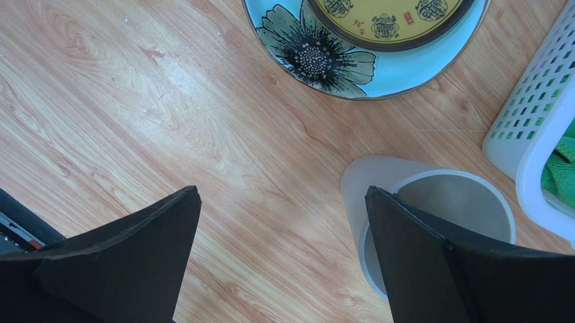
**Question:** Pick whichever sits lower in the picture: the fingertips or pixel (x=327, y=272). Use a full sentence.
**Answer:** Pixel (x=327, y=272) is lower in the picture.

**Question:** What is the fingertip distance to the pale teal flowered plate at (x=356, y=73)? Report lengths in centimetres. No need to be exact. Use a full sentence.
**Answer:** The gap between the jaw tips and the pale teal flowered plate at (x=356, y=73) is about 14 cm.

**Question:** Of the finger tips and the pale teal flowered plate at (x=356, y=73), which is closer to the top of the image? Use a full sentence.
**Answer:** The pale teal flowered plate at (x=356, y=73) is closer to the top edge than the finger tips.

